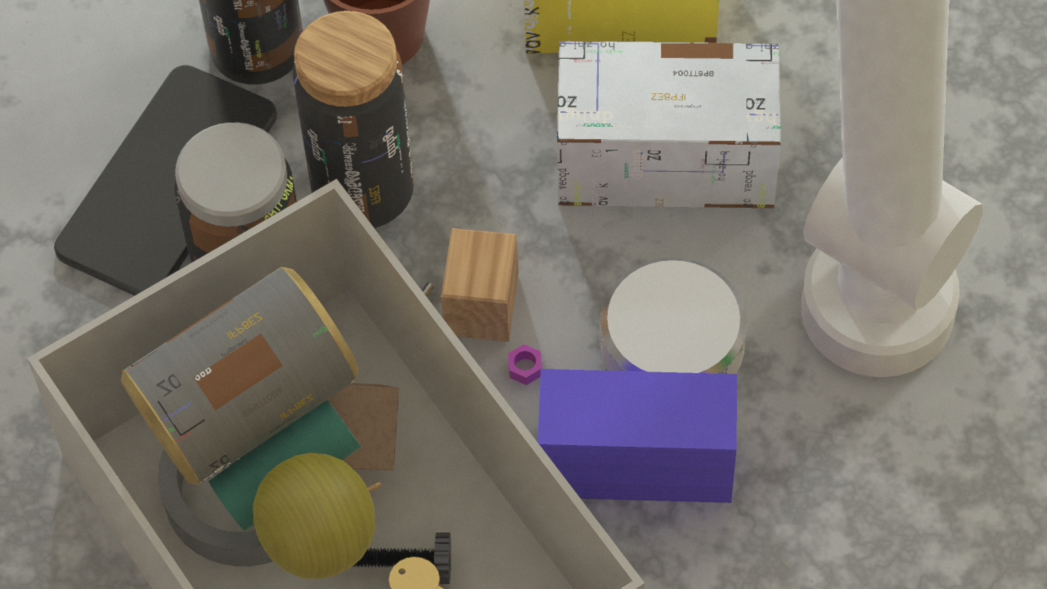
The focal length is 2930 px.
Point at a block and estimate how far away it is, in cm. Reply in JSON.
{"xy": [480, 284], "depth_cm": 169.8}
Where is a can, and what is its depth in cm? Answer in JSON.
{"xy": [240, 375], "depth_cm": 155.2}
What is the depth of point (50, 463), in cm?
170.3
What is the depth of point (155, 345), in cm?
166.5
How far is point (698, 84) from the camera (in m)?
1.731
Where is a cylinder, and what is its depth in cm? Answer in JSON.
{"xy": [277, 449], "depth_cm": 159.4}
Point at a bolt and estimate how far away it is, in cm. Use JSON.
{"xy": [397, 555], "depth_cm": 164.7}
